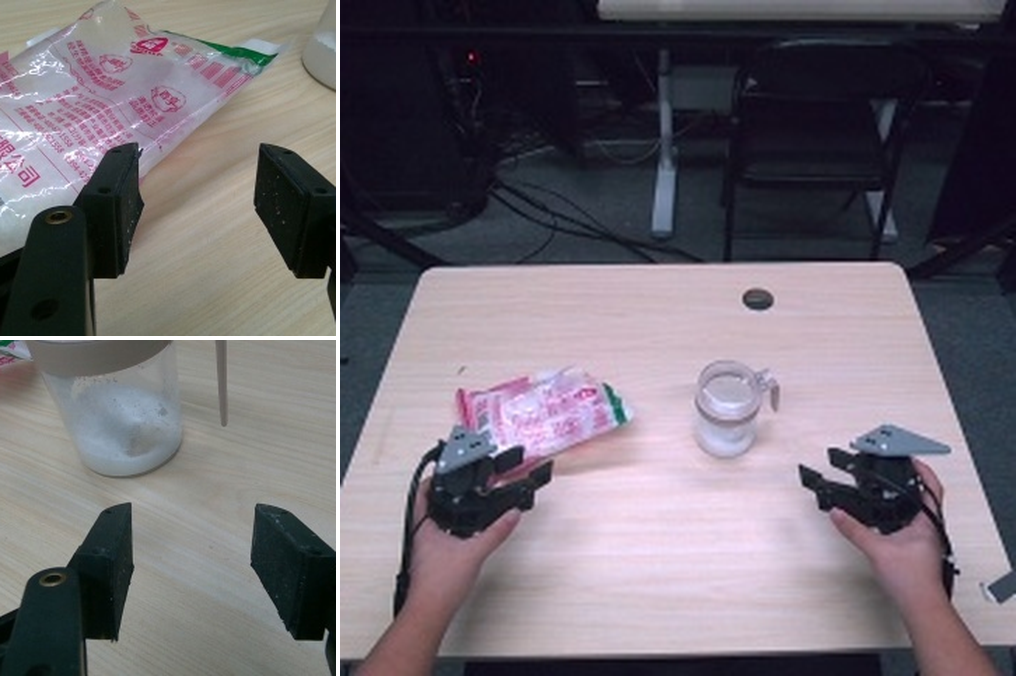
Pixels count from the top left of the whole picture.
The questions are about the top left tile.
<question>I'm trying to tell which is farther from the camera, the bag at (41, 126) or point (299, 187).</question>
<answer>the bag at (41, 126)</answer>
<question>does point (305, 184) sit further than 4 cm away from the lens
Answer yes or no.</question>
<answer>yes</answer>
<question>Where along the depth axis is point (221, 276), counting from the camera? I need it in centimetres.</question>
<answer>15.4 cm</answer>
<question>Next: point (273, 280) or point (116, 63), which is closer to the camera?</question>
<answer>point (273, 280)</answer>
<question>From the camera's point of view, is point (271, 176) or point (312, 122) farther away?</question>
<answer>point (312, 122)</answer>
<question>Say how far the bag at (41, 126) is from point (312, 122). I need it in centimetres.</question>
<answer>19.2 cm</answer>
